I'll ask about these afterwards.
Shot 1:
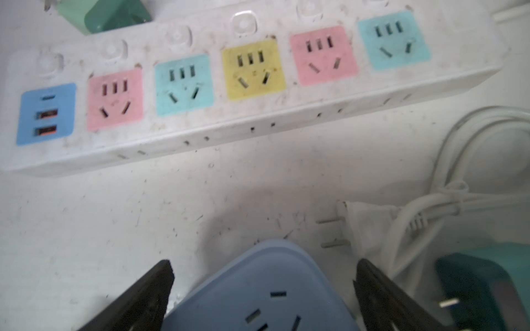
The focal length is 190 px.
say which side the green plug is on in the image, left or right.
left
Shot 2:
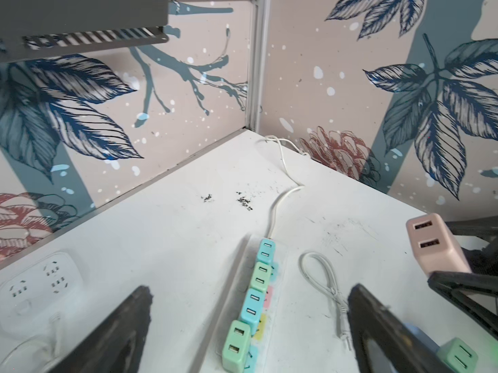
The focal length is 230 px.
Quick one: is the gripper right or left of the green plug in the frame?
left
